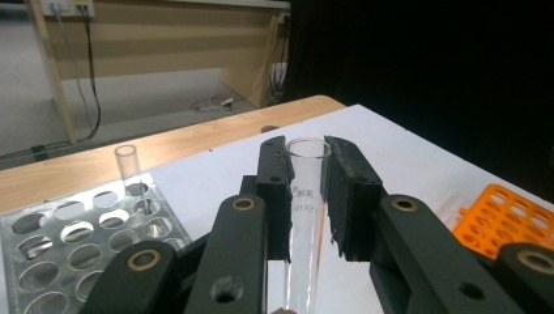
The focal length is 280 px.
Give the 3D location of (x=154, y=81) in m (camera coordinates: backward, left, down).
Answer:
(-2.190, 0.945, -0.582)

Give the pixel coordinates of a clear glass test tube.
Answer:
[307, 196]

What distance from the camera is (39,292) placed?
0.526 ft

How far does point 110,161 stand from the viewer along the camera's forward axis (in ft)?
1.296

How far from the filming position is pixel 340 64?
1447mm

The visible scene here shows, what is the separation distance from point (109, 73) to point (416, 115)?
1425 millimetres

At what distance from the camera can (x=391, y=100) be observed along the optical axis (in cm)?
126.6

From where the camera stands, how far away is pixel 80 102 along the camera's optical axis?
4.467 ft

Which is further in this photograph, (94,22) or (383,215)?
(94,22)

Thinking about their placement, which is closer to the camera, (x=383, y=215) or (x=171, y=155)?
(x=383, y=215)

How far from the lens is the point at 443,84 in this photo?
107.6 centimetres

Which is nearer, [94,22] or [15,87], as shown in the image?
[94,22]

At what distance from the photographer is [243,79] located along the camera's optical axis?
6.904 feet

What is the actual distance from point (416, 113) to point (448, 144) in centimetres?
18.2

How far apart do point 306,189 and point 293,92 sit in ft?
5.043

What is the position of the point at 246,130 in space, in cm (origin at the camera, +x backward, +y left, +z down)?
(-52.4, 5.6, -4.9)

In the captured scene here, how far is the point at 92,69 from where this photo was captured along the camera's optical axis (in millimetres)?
1290

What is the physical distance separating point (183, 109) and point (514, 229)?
1876mm
